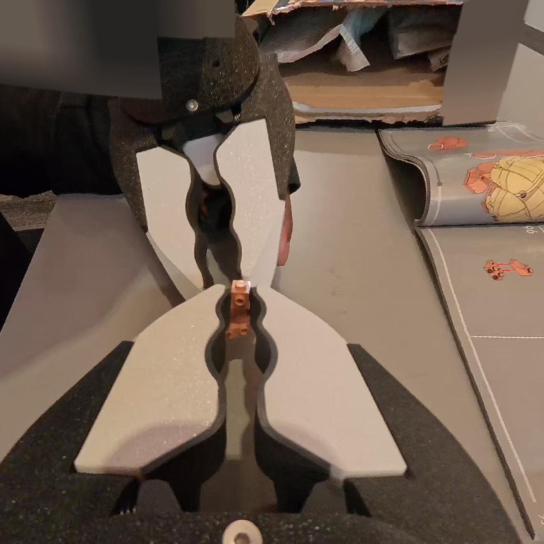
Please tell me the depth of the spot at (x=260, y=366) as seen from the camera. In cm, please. Close to 10.4 cm.
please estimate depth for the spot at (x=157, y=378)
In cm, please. Depth: 7.8 cm.
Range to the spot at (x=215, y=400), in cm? 7.3 cm, roughly.
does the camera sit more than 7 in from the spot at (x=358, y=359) no
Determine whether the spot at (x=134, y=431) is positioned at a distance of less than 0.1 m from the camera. yes
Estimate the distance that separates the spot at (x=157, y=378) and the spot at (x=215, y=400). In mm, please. Approximately 16 mm.
